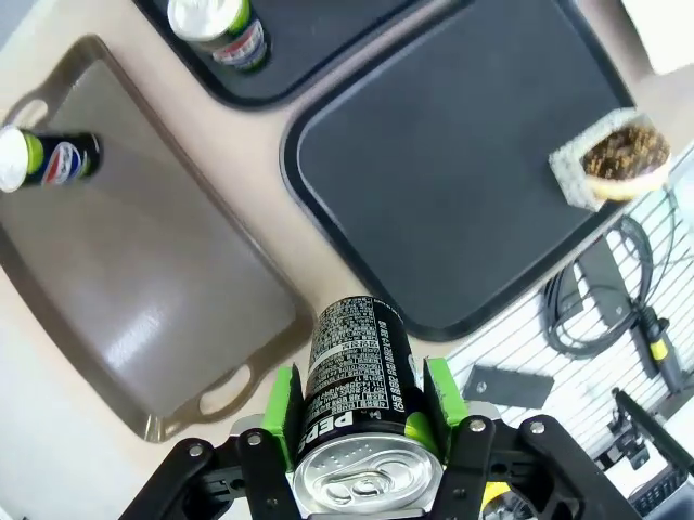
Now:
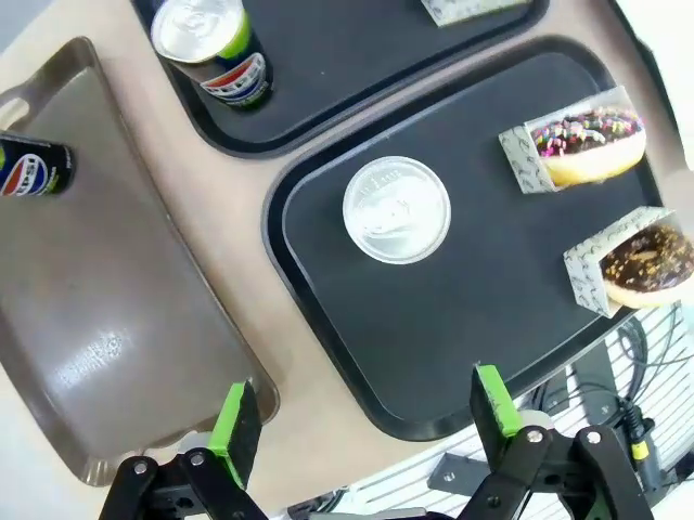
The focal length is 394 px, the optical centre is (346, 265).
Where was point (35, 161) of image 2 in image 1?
[68, 148]
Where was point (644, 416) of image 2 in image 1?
[659, 316]
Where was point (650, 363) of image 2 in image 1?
[656, 264]
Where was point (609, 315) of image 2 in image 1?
[596, 209]
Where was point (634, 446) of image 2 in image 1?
[653, 346]
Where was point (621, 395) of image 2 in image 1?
[633, 297]
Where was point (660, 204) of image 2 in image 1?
[632, 104]
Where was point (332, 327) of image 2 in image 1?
[355, 247]
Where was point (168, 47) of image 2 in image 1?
[183, 27]
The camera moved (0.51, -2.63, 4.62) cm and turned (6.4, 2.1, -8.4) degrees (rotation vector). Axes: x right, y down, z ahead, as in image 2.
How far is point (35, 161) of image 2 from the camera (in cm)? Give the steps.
Same point in image 1: (68, 148)
Lens distortion: too large to triangulate
Depth ≈ 23.3 cm
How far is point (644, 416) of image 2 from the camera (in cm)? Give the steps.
Same point in image 1: (659, 316)
Lens distortion: too large to triangulate
Depth ≈ 50.4 cm
